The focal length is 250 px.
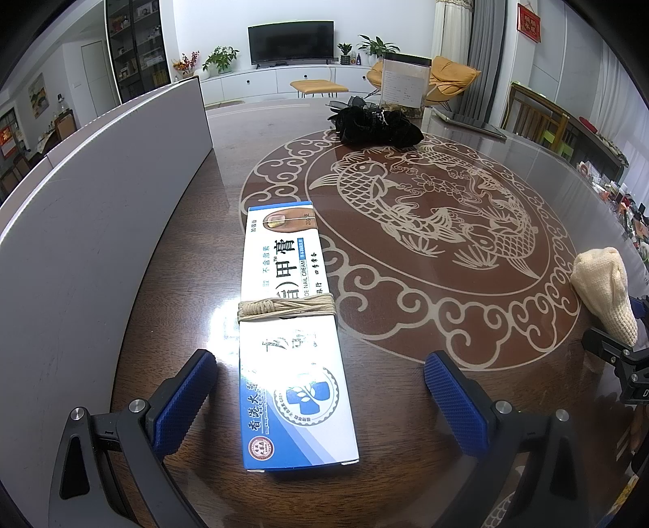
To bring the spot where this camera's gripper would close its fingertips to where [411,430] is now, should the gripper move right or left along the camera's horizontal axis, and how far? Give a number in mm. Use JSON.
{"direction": "right", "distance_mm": 43}

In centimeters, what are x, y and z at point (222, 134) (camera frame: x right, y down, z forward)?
(-14.1, -21.7, 30.1)

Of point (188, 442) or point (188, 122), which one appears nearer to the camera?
point (188, 442)

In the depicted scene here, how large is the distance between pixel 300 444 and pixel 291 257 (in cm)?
8.6

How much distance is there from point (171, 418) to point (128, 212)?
0.133 metres

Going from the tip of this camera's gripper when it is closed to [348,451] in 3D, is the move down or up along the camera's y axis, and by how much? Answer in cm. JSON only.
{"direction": "down", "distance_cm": 2.3}

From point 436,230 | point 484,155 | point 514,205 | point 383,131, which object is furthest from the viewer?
point 484,155

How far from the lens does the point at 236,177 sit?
21.8 cm

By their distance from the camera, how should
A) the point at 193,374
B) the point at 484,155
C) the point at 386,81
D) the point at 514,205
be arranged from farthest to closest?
the point at 386,81, the point at 484,155, the point at 514,205, the point at 193,374

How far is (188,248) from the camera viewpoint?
16.3cm

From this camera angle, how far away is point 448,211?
18.7 cm

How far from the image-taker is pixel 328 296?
0.110m

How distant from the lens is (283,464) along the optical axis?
6.8 cm

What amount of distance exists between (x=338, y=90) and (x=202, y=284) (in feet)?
5.754

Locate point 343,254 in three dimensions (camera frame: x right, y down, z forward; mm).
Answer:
(16, -18, 158)

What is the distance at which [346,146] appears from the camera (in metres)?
0.255

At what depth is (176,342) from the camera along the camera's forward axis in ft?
0.398

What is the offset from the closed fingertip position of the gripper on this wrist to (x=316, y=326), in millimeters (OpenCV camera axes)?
(-1, -17, -29)

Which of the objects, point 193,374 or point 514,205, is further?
point 514,205

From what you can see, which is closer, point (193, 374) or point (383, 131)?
point (193, 374)

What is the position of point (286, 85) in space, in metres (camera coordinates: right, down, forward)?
(-0.336, -2.072, 2.010)

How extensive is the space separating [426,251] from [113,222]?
8.05 inches

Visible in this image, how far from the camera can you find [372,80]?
4.685 feet

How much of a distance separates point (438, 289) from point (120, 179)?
0.212 m

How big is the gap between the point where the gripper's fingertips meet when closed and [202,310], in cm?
7.0

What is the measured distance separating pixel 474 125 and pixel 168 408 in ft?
1.903

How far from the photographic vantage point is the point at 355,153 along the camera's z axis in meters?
0.245
